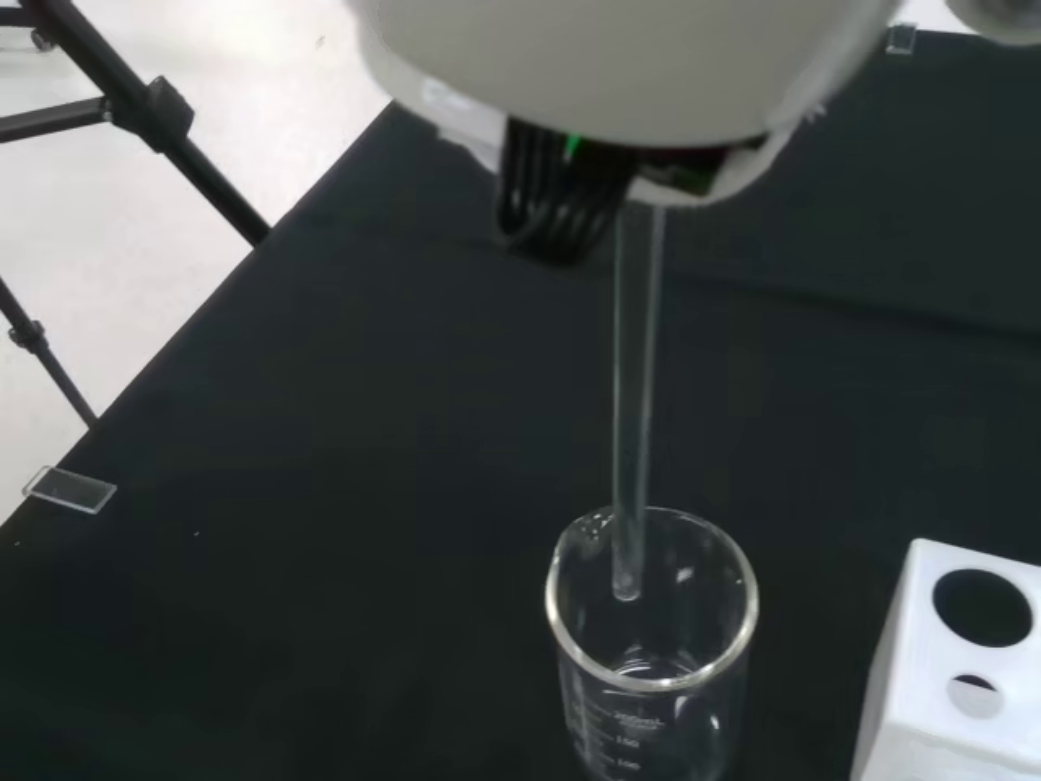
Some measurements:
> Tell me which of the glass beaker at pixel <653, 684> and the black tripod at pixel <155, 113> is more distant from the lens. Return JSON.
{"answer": "black tripod"}
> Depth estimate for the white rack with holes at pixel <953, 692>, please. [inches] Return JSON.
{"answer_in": 11.9}
